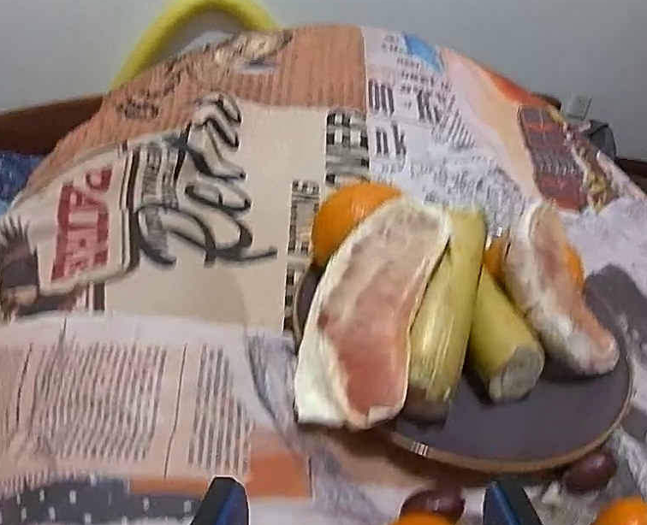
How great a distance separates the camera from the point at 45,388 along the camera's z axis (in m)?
0.23

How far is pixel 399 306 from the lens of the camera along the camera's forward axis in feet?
0.75

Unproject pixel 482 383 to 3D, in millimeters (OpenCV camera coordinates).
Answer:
(82, 62, 259)

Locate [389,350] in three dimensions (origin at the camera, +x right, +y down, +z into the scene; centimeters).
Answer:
(2.8, 3.7, 21.9)

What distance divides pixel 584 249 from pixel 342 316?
25.1cm

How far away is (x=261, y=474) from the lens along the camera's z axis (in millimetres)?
207

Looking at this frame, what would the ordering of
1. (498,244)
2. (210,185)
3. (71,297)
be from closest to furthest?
1. (71,297)
2. (498,244)
3. (210,185)

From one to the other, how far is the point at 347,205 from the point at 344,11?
129.5 cm

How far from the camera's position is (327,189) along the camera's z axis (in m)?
0.45

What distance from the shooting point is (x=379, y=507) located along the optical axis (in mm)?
202

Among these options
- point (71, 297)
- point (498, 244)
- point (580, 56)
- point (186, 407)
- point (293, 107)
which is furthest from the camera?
point (580, 56)

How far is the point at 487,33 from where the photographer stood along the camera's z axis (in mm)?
1479

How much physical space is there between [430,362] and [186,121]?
1.188ft

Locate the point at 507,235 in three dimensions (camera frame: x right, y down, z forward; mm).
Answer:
(95, -16, 263)

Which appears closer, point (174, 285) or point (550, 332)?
point (550, 332)

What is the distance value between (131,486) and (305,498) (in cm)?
7.3

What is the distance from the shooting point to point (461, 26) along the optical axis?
57.31 inches

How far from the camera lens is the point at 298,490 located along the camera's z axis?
0.20 m

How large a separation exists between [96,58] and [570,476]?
1.49 m

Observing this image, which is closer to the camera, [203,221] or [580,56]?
[203,221]

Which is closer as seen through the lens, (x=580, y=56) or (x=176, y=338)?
(x=176, y=338)

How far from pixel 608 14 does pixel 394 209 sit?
1721mm

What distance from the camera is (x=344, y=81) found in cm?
56.8
